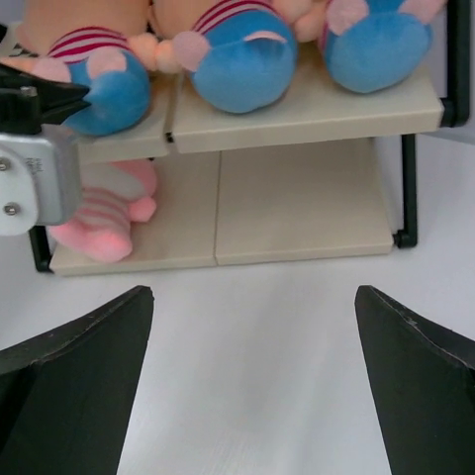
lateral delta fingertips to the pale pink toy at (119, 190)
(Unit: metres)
Looks like 0.186 metres to the left.

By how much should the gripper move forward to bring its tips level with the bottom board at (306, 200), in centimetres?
Approx. 30.7 centimetres.

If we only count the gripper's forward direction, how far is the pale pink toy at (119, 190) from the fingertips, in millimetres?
About 300 millimetres, forward only.

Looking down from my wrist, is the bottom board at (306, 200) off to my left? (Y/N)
N

